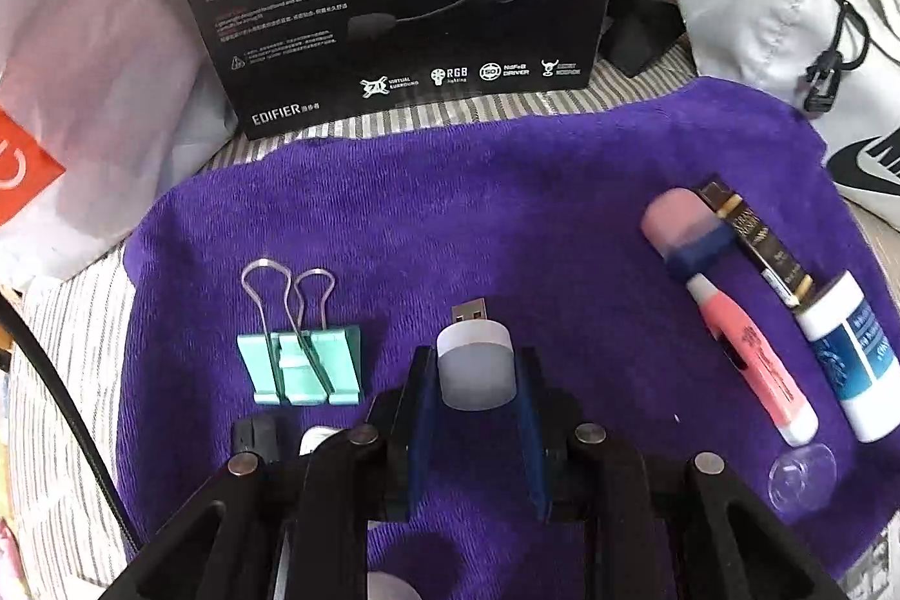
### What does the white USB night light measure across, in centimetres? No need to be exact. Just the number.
2

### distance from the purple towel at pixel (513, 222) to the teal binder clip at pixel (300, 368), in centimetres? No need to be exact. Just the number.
10

